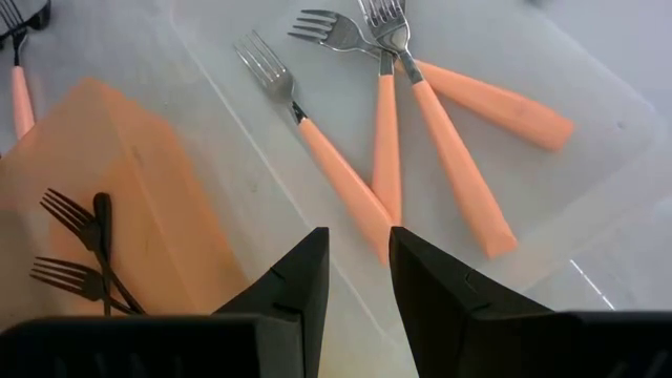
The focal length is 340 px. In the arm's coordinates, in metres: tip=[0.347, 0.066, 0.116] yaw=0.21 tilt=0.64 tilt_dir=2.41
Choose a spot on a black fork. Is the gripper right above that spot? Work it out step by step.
Black fork: at (70, 214)
Where the gripper would land: (425, 242)
Gap right in the picture: about -0.309 m
Gap up in the picture: about 0.021 m
Picture right, in the arm's axes = (cos(yaw), sin(yaw)) = (cos(0.21), sin(0.21)) = (0.978, 0.208)
Picture up, in the arm's axes = (-sin(yaw), cos(yaw)) = (-0.208, 0.978)
Move = gap right * picture right + gap up * picture up = -0.309 * (0.978, 0.208) + 0.021 * (-0.208, 0.978) = (-0.307, -0.044) m
Goal = tip + move = (0.347, 0.066) + (-0.307, -0.044) = (0.040, 0.022) m
Length of the move = sqrt((-0.307)^2 + (-0.044)^2) = 0.310 m
Lined up (within 0.02 m)? 0.310 >= 0.02, so no
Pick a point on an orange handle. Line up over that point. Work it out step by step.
Orange handle: at (475, 197)
Where the gripper would land: (425, 242)
Gap right in the picture: about 0.029 m
Gap up in the picture: about 0.027 m
Picture right, in the arm's axes = (cos(yaw), sin(yaw)) = (cos(0.21), sin(0.21)) = (0.978, 0.208)
Picture up, in the arm's axes = (-sin(yaw), cos(yaw)) = (-0.208, 0.978)
Move = gap right * picture right + gap up * picture up = 0.029 * (0.978, 0.208) + 0.027 * (-0.208, 0.978) = (0.023, 0.032) m
Goal = tip + move = (0.347, 0.066) + (0.023, 0.032) = (0.370, 0.098) m
Length of the move = sqrt(0.023^2 + 0.032^2) = 0.039 m
Lined up before moving (within 0.02 m)? 0.039 >= 0.02, so no
